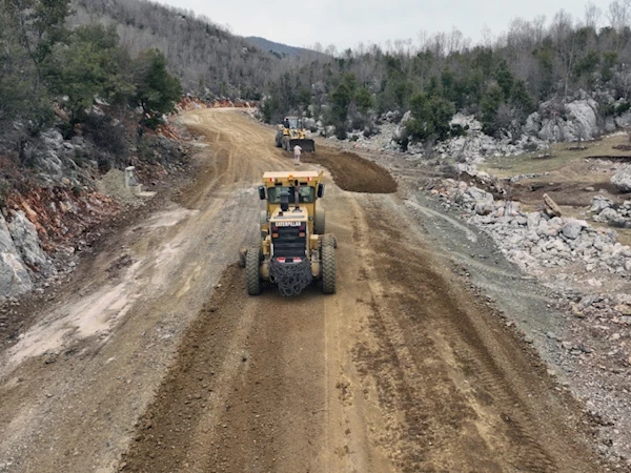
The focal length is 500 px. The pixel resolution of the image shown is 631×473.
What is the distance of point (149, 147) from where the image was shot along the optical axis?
84.2 ft

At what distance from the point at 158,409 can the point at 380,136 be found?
38.0 metres

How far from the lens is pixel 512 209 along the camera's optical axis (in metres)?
17.1

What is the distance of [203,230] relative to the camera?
16.2 meters

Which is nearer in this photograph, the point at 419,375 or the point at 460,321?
the point at 419,375

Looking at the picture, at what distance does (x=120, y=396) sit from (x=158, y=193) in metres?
14.3

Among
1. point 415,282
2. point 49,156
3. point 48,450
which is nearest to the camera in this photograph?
point 48,450

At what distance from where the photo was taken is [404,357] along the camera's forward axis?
890 centimetres

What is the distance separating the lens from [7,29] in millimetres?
15884

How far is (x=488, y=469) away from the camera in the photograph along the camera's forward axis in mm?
6408

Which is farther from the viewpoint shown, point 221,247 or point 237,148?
point 237,148

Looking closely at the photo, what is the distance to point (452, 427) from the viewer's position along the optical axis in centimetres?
716

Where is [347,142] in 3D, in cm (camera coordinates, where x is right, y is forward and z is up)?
(266, 4123, 779)

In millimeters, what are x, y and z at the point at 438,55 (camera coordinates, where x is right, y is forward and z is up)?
(18395, 74630, 27217)

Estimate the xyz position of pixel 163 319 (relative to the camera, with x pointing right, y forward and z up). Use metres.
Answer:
(-3.20, 10.51, -1.74)

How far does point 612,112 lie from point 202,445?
4447 centimetres

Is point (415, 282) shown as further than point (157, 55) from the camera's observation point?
No

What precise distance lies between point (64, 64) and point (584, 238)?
18861 mm

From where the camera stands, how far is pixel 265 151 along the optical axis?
102 feet

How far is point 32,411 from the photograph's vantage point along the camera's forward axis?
7.72 m

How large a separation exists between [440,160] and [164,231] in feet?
64.0

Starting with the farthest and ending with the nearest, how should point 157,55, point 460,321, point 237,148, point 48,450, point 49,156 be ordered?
1. point 237,148
2. point 157,55
3. point 49,156
4. point 460,321
5. point 48,450

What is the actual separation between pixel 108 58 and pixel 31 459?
19.9 m
